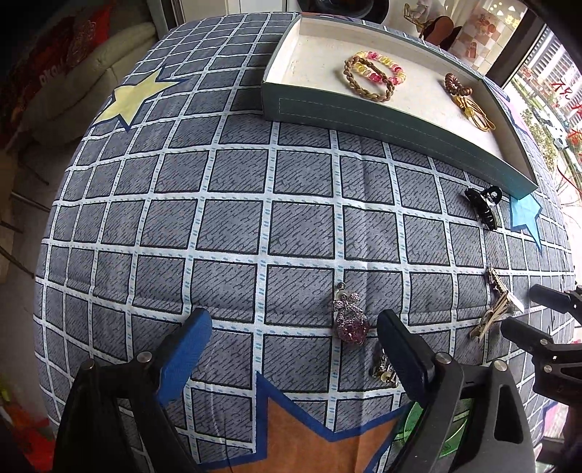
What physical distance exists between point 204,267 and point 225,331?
0.038 meters

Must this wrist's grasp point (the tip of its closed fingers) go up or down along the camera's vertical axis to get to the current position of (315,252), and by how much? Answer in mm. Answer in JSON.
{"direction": "up", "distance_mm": 33}

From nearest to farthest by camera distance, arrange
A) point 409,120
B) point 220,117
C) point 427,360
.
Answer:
point 427,360
point 409,120
point 220,117

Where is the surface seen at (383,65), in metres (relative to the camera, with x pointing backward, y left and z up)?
(-0.182, -0.106, 0.215)

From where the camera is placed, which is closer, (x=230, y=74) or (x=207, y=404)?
(x=207, y=404)

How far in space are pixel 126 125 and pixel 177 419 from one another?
0.252m

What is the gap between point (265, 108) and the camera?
13.8 cm

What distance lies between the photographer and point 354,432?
9.9 cm

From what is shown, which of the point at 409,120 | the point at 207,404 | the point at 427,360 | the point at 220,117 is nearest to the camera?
the point at 427,360

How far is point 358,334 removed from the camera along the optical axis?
114mm

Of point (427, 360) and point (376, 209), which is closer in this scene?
point (427, 360)

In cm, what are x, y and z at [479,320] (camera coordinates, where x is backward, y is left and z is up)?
(-11.9, -13.9, -5.4)

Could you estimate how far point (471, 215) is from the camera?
0.140m

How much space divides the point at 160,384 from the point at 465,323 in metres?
0.179

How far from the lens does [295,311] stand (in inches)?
4.62

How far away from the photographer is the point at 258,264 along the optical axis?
0.123 metres

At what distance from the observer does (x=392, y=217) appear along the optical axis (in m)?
0.134

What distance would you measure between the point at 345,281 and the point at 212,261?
0.248 feet

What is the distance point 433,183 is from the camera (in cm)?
14.4

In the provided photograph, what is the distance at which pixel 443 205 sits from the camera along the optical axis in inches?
5.51

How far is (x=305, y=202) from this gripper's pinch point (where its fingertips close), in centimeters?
6.3

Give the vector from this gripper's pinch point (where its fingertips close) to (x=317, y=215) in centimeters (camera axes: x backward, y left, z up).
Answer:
(-0.1, -1.4, 5.5)

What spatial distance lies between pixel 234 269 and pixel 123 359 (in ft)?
0.331

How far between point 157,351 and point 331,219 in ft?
0.374

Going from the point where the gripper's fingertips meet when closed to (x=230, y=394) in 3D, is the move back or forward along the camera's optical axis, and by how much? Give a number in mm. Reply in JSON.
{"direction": "back", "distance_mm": 27}

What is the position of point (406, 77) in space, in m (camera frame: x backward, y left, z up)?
(-0.180, -0.131, 0.199)

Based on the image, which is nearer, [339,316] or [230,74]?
[339,316]
